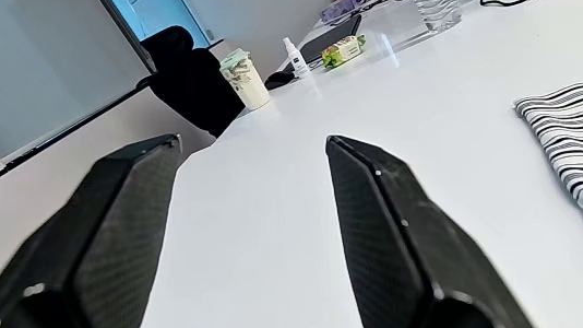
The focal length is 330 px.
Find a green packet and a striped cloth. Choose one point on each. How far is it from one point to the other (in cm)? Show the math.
Green packet: pixel (349, 46), depth: about 81.1 cm
Striped cloth: pixel (570, 119), depth: about 26.8 cm
Offset across the image: about 19.8 cm
Depth offset = 81.1 - 26.8 = 54.3 cm
Straight-line distance = sqrt(offset across the image^2 + depth offset^2) = sqrt(19.8^2 + 54.3^2) = 57.8 cm
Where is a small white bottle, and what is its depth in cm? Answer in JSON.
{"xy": [300, 67], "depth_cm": 92.3}
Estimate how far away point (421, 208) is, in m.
0.062
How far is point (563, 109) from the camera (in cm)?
28.1
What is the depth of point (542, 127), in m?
0.276
